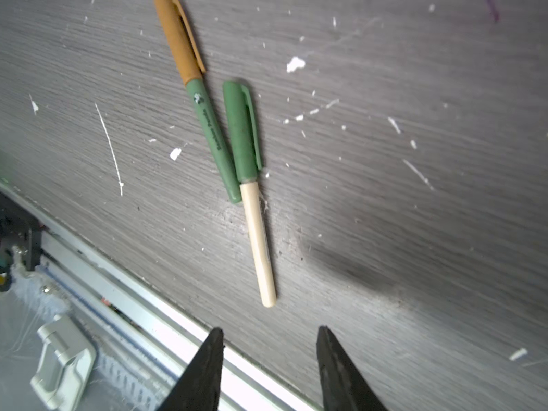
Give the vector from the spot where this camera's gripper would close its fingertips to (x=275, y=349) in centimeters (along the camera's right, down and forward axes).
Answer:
(0.3, 4.8, 7.3)

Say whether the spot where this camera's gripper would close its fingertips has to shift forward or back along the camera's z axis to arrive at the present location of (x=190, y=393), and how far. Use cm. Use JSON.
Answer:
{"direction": "back", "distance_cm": 3.5}

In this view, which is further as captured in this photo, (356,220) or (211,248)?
(211,248)

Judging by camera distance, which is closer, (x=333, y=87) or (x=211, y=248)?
(x=333, y=87)

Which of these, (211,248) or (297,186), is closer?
(297,186)

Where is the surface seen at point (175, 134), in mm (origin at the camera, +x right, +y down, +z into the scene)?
(-74, -51, 175)

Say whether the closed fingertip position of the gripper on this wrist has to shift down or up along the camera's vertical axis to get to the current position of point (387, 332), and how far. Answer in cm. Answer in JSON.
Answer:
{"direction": "down", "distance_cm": 1.9}

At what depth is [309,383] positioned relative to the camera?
0.526ft

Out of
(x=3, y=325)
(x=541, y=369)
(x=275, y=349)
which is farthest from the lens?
(x=3, y=325)

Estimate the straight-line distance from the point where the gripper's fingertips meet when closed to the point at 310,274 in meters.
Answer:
0.061

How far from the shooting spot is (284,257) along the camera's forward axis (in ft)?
0.507

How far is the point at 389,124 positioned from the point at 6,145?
15.90 inches

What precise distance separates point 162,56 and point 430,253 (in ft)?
0.700

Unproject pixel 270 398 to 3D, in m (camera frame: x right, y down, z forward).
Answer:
(-0.002, 0.137, 0.173)

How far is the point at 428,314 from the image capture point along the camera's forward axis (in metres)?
0.127

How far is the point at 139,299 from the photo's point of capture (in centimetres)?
21.7

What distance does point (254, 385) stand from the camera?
177 mm

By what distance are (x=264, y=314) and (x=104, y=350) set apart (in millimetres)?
196

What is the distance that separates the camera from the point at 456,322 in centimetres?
12.2

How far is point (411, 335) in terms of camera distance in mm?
131

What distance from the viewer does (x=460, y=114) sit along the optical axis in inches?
4.34

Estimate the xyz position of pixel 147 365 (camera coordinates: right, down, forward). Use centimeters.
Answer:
(-12.1, 14.3, 21.8)

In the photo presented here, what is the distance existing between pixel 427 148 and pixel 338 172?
1.75 inches

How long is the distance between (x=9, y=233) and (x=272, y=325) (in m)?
0.333

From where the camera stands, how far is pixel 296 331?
0.159 metres

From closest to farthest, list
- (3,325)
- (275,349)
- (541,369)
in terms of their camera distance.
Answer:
1. (541,369)
2. (275,349)
3. (3,325)

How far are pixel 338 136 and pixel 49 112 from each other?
11.09 inches
